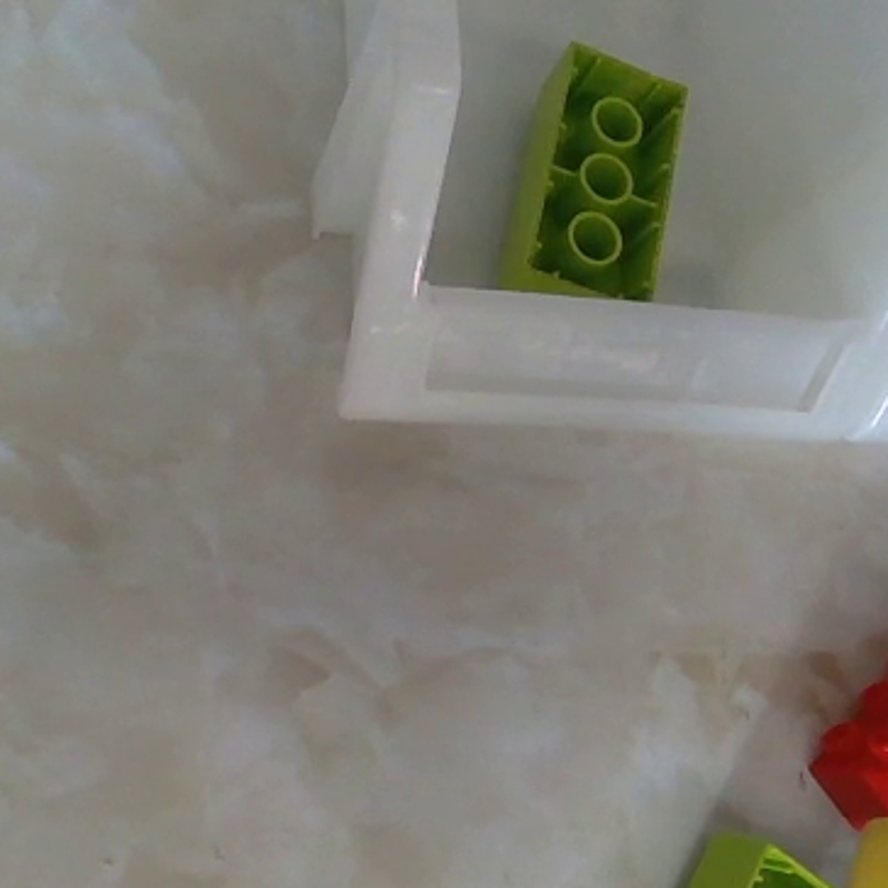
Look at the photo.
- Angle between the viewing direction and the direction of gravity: 25°
